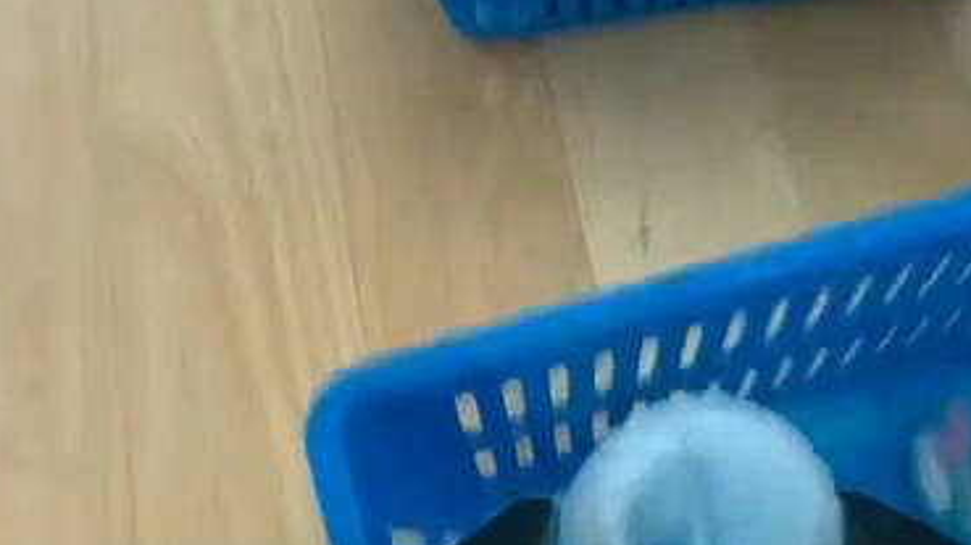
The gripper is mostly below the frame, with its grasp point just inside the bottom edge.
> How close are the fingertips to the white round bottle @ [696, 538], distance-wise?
0.8 centimetres
